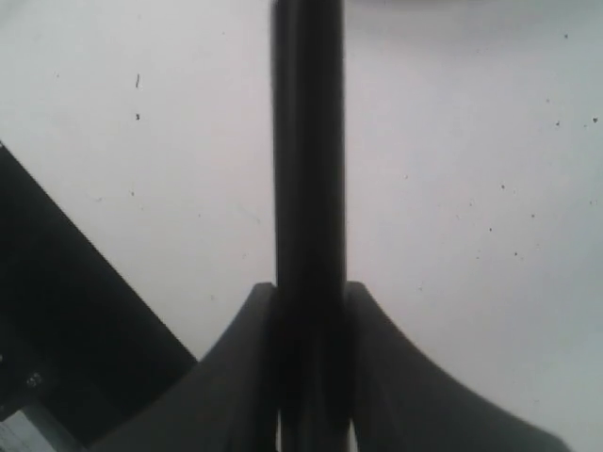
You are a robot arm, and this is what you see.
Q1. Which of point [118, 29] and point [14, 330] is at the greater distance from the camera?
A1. Comparing point [118, 29] with point [14, 330], the object at greater depth is point [14, 330].

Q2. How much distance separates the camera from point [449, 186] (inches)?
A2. The camera sees point [449, 186] at a depth of 9.5 inches.

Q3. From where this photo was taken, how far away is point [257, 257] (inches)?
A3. Seen from the camera, point [257, 257] lies at a depth of 10.6 inches.

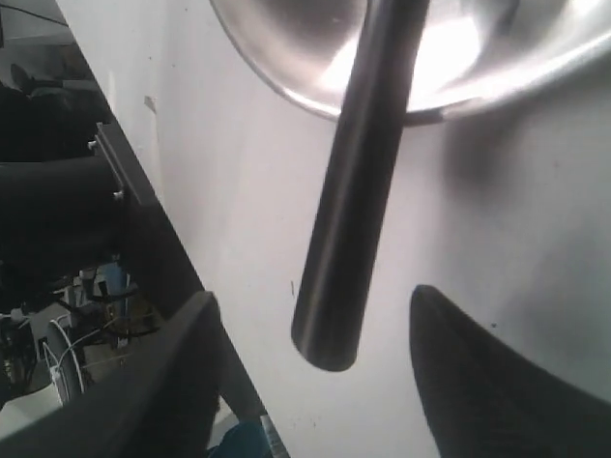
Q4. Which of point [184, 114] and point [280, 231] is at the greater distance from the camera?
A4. Comparing point [184, 114] with point [280, 231], the object at greater depth is point [184, 114].

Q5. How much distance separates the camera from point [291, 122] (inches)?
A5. The camera sees point [291, 122] at a depth of 7.9 inches.

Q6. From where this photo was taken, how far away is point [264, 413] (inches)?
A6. Seen from the camera, point [264, 413] lies at a depth of 11.0 inches.

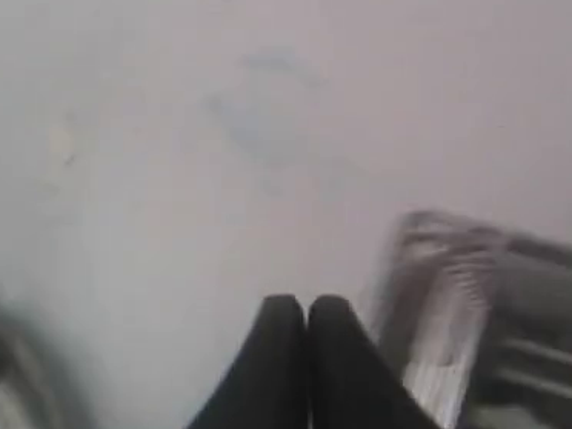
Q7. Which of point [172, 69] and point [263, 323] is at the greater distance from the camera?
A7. Comparing point [172, 69] with point [263, 323], the object at greater depth is point [172, 69].

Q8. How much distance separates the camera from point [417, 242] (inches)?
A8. The camera sees point [417, 242] at a depth of 15.2 inches.

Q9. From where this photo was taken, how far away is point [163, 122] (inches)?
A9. Seen from the camera, point [163, 122] lies at a depth of 17.3 inches.

